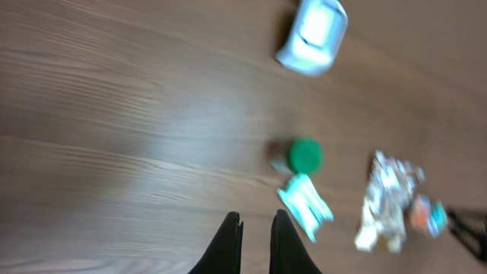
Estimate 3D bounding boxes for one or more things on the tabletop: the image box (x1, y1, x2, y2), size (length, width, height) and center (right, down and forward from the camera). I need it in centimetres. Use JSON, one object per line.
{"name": "jar with green lid", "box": [271, 138, 324, 174], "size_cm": [6.6, 6.6, 8.6], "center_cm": [9.2, 3.6, 46.4]}

